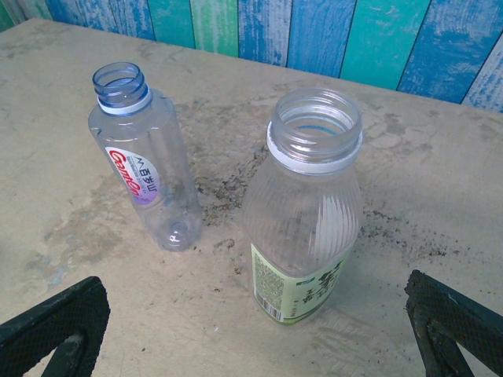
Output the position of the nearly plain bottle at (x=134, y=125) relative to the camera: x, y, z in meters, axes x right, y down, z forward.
(-0.072, -0.038, 0.188)

